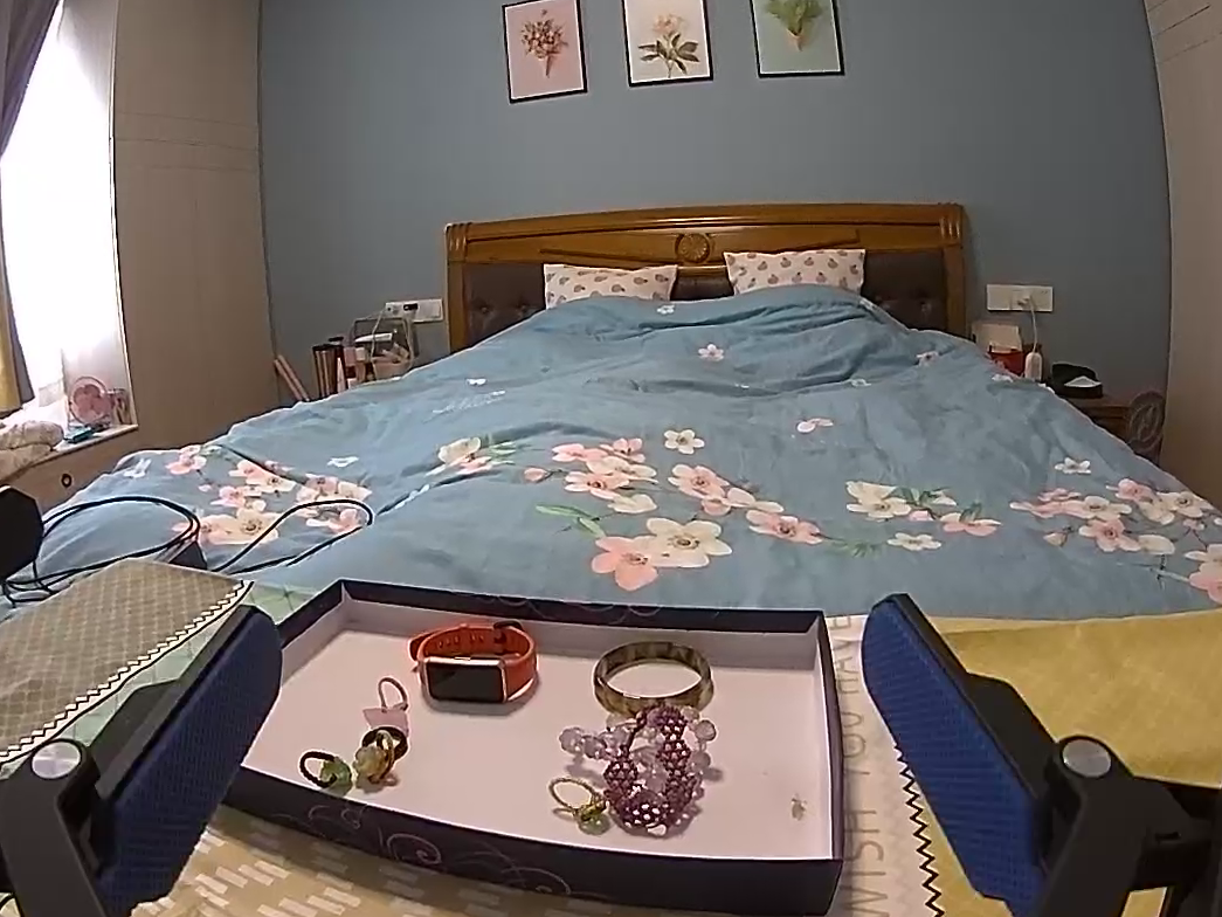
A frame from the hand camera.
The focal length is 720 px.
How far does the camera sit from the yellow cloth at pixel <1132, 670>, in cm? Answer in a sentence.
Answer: Seen from the camera, the yellow cloth at pixel <1132, 670> lies at a depth of 28.6 cm.
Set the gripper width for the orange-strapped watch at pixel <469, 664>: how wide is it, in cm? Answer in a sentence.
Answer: The orange-strapped watch at pixel <469, 664> measures 6.4 cm across.
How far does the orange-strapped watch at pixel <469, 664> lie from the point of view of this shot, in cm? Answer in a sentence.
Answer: The z-distance from the camera to the orange-strapped watch at pixel <469, 664> is 34.8 cm.
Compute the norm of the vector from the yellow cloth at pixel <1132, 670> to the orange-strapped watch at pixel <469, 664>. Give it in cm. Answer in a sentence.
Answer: The yellow cloth at pixel <1132, 670> and the orange-strapped watch at pixel <469, 664> are 36.7 cm apart.
